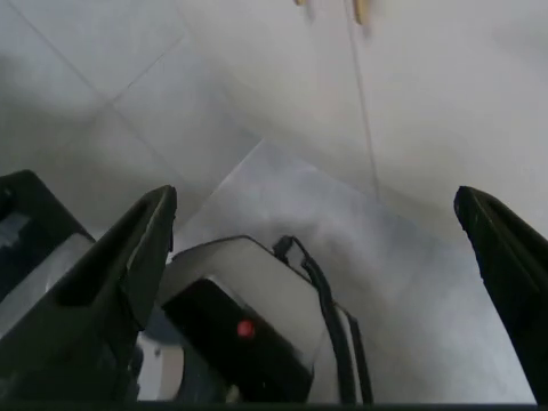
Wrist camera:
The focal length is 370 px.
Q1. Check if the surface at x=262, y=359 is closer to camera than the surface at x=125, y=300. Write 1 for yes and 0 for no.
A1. 0

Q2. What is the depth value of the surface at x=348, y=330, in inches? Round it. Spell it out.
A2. twenty-five inches

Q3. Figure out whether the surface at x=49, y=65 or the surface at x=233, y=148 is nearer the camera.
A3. the surface at x=49, y=65

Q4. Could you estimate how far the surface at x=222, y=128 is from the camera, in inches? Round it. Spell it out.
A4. thirty-eight inches

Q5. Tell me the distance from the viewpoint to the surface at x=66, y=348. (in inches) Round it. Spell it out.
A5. three inches

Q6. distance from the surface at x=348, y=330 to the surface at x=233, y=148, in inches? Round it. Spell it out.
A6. twenty-four inches

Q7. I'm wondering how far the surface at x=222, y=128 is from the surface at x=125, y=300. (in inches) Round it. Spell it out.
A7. thirty-five inches

